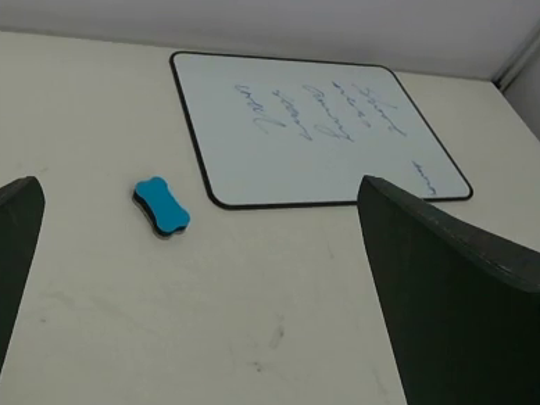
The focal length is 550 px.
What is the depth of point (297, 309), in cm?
57.9
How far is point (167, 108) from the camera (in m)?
0.759
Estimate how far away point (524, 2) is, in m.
0.949
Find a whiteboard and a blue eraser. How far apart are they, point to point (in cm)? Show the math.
Whiteboard: at (289, 133), depth ≈ 78.3 cm
Blue eraser: at (168, 219), depth ≈ 60.8 cm
Gap across the image ≈ 18.7 cm
Depth gap = 78.3 - 60.8 = 17.5 cm
Distance = √(gap across the image² + depth gap²) = √(18.7² + 17.5²) = 25.6 cm
